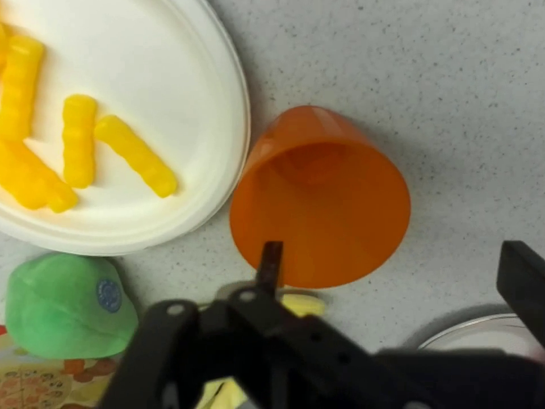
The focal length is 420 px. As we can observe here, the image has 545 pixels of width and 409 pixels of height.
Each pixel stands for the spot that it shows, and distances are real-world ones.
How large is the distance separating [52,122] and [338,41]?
15.8cm

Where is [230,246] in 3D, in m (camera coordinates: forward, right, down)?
(0.286, -0.028, 0.028)

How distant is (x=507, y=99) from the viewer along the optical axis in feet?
0.768

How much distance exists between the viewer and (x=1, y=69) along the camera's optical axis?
21.2cm

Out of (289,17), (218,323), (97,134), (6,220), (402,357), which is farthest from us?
(6,220)

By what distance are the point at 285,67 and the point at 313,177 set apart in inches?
2.49

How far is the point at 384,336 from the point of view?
34.5 cm

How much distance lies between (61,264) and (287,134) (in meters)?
0.171

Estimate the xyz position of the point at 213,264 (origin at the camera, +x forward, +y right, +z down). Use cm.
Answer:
(29.5, -4.0, 4.2)

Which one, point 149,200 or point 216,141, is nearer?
point 216,141

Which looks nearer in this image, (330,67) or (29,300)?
(330,67)

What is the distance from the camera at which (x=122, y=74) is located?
0.220 meters

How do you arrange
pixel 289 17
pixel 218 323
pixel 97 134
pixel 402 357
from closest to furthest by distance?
pixel 402 357 → pixel 218 323 → pixel 289 17 → pixel 97 134

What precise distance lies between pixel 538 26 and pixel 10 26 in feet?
0.867

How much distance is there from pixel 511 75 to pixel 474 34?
0.035 metres

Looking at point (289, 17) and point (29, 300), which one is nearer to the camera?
point (289, 17)

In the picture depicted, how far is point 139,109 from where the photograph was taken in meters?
0.231

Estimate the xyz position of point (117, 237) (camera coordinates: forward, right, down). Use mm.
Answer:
(264, -94, 20)

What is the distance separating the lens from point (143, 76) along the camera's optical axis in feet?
0.725

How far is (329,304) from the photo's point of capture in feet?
1.053

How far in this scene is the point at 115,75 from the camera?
22.0 cm

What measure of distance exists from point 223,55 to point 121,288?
17.3cm

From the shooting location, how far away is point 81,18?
0.669ft
